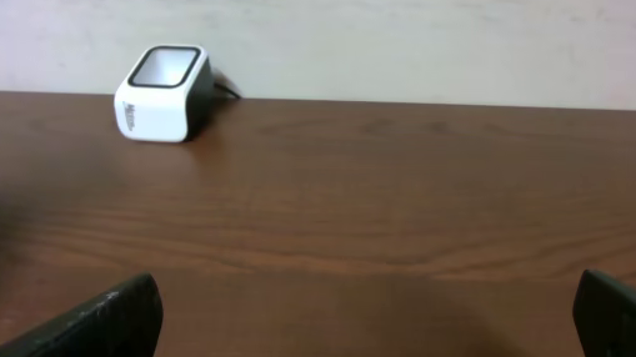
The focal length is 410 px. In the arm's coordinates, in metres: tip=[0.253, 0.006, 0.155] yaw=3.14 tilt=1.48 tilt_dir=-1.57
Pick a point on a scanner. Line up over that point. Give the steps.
Scanner: at (161, 94)
Going straight down, the gripper lands: below the image
Error right in the image ≈ -0.233 m
Error up in the image ≈ 0.375 m
Image right, in the arm's axes = (cos(yaw), sin(yaw)) = (cos(3.14), sin(3.14)) = (-1.000, 0.002)
Image up, in the arm's axes = (-sin(yaw), cos(yaw)) = (-0.002, -1.000)
Move = error right · image right + error up · image up = -0.233 · (-1.000, 0.002) + 0.375 · (-0.002, -1.000) = (0.232, -0.375) m
New position = tip + move = (0.253, 0.006) + (0.232, -0.375) = (0.485, -0.369) m
Distance to move = √(0.232² + (-0.375)²) = 0.441 m
Lined up before moving (within 0.02 m)? 0.441 ≥ 0.02, so no
